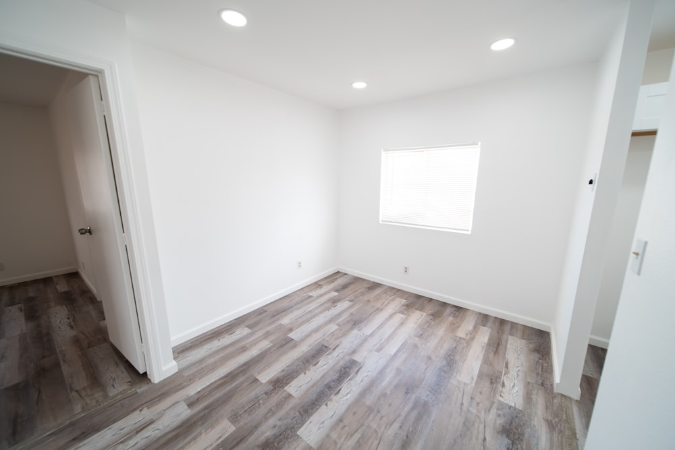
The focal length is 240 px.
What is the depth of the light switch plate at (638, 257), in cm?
84.9
